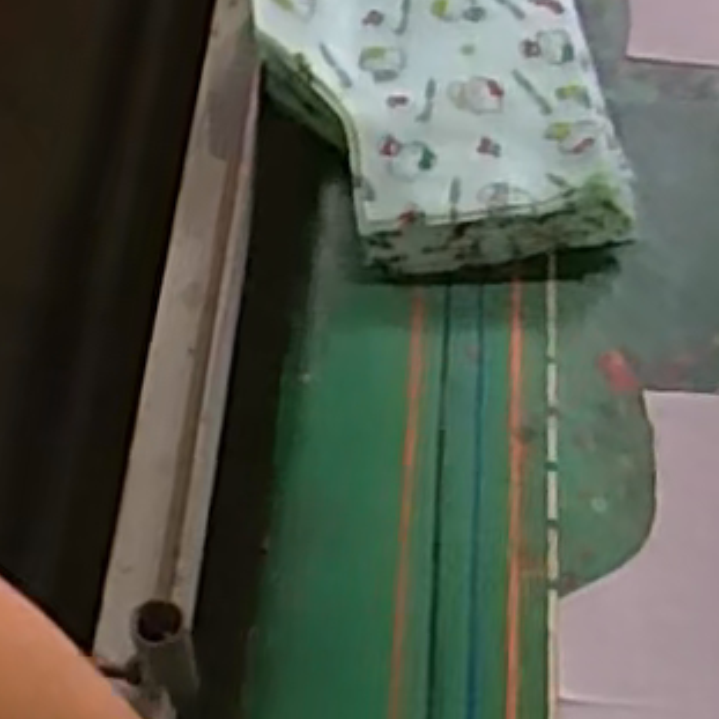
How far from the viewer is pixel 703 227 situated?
692 millimetres

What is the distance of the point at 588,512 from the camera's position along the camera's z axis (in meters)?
0.602

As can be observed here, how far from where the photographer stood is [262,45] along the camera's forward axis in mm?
733

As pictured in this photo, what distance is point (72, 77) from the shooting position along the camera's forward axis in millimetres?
2162

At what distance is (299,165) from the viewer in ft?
2.435

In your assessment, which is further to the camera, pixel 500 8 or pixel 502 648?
pixel 500 8

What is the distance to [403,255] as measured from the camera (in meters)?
0.677

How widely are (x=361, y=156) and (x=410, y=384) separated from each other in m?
0.122

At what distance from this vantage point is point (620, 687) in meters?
0.554

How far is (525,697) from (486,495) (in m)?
0.094

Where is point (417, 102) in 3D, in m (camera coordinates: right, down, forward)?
(0.028, -0.126, 0.708)

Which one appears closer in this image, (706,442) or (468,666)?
(468,666)

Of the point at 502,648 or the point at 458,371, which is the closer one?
the point at 502,648

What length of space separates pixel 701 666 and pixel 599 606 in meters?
0.047

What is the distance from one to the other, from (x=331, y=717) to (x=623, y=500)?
15.7 centimetres

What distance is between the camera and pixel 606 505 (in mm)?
604

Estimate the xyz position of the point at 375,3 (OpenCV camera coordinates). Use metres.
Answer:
(0.009, -0.188, 0.764)

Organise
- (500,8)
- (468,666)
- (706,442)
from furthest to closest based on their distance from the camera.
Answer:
(500,8), (706,442), (468,666)

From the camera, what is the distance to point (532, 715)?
546 mm

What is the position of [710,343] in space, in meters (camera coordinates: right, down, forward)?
(0.162, -0.007, 0.654)

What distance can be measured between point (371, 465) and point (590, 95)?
0.233 m

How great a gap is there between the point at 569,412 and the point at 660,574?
0.086 m

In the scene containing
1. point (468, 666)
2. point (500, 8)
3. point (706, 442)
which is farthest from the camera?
point (500, 8)
